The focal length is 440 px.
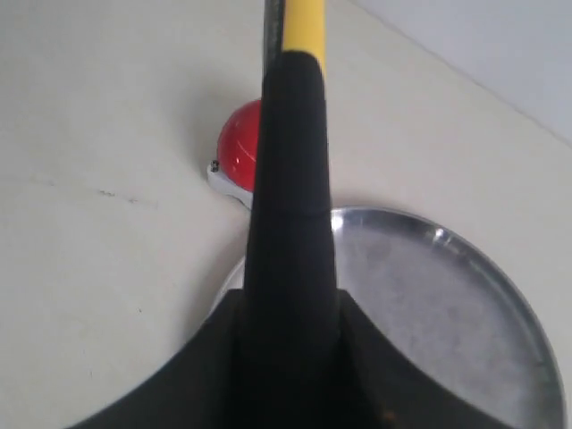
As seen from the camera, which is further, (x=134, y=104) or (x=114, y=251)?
(x=134, y=104)

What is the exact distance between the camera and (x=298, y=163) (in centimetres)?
10.1

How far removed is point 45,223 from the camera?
38.2 cm

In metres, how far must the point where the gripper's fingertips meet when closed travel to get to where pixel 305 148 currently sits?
0.047

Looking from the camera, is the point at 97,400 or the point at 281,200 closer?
the point at 281,200

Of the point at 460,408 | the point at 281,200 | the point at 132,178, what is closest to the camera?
the point at 460,408

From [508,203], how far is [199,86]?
0.321 m

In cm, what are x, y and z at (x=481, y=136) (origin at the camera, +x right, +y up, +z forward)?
(19.5, 6.1, 44.1)

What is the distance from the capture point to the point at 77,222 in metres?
0.383

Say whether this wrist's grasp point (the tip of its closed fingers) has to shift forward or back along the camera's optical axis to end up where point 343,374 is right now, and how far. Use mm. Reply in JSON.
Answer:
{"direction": "back", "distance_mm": 43}

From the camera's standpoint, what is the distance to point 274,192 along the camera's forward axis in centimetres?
9.7

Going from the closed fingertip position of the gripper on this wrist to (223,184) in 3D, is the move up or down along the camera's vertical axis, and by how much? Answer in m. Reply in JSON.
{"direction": "up", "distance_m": 0.043}

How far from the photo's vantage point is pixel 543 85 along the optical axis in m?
0.417

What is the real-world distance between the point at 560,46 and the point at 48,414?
495mm

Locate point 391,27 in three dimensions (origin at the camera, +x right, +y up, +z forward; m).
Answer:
(0.122, 0.195, 0.507)

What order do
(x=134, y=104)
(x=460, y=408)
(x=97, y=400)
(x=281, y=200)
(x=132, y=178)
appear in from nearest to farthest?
(x=460, y=408) → (x=281, y=200) → (x=97, y=400) → (x=132, y=178) → (x=134, y=104)

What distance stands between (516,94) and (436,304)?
0.777 feet

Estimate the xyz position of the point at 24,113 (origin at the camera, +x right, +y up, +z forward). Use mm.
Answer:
(-254, 82, 435)

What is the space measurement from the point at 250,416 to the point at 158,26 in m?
0.506

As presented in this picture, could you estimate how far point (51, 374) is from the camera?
0.325 m

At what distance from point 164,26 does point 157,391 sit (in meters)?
0.498

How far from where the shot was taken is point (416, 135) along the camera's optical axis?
44.0 cm

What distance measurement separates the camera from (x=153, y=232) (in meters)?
0.380

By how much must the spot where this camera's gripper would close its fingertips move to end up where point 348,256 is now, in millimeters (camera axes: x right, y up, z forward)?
(54, -18, 250)

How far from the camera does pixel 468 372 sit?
13.04 inches

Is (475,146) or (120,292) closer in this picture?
(120,292)

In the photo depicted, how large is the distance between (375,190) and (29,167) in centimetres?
31.8
